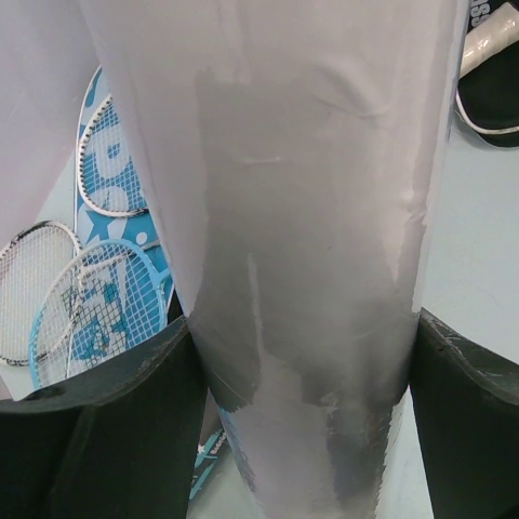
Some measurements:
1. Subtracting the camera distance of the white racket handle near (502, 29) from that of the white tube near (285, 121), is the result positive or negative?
negative
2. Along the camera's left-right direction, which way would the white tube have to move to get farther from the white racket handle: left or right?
left
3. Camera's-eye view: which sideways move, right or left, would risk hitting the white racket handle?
right
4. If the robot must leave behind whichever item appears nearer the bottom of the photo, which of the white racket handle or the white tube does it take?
the white racket handle
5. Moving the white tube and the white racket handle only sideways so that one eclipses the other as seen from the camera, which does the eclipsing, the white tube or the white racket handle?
the white tube
